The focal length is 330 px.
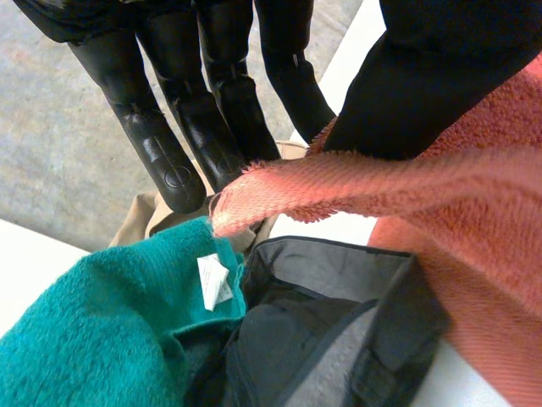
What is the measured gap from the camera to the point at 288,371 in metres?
0.142

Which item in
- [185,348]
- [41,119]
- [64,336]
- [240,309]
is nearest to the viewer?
[64,336]

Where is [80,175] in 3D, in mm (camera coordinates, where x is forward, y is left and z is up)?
(575, 334, 53)

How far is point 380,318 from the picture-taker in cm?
12.4

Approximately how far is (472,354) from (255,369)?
0.334ft

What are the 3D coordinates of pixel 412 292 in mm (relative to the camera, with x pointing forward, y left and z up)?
(141, -60, -37)

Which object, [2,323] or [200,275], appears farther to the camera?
[2,323]

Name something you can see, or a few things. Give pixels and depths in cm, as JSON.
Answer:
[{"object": "dark garment", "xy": [322, 340], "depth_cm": 13.7}]

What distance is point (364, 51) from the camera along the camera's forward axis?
1.489 ft

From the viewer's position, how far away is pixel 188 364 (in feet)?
0.747

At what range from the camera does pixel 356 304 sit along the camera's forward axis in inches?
5.66

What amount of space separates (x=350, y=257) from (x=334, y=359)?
4.89 inches

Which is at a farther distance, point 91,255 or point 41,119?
point 41,119

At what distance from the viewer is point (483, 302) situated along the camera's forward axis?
0.152 m

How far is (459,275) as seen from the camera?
164 mm

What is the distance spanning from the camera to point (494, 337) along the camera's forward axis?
0.470 feet

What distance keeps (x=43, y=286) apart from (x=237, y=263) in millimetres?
337

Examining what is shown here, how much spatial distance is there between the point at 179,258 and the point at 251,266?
6.2 cm
